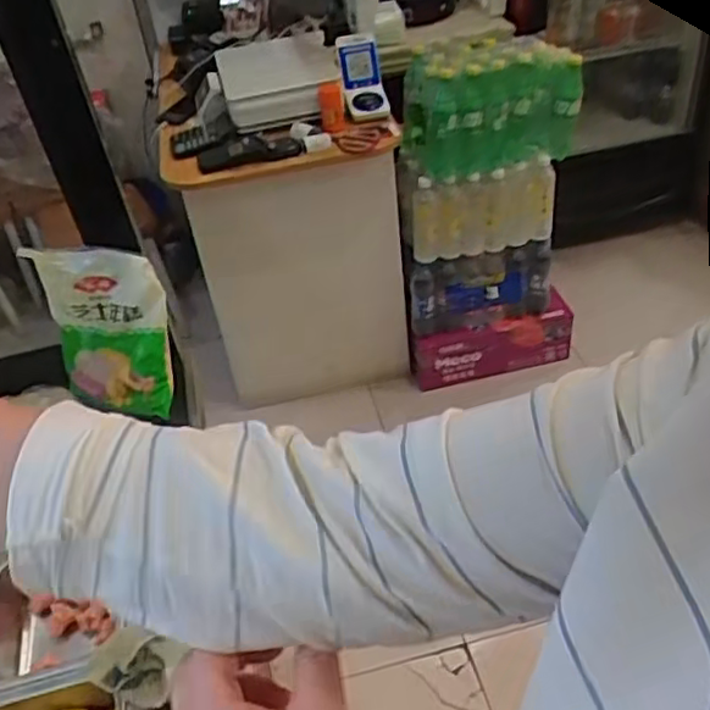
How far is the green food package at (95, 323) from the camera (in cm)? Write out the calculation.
Edge pixels: (83, 248), (148, 419)
Actual size ≈ 23.6 cm
Size in pixels = sqrt((148 - 83)^2 + (419 - 248)^2) = 183 px
Focal length ≈ 760 px
Depth = focal length * actual size / size in pixels = 760 * 23.6 / 183 = 98.0 cm
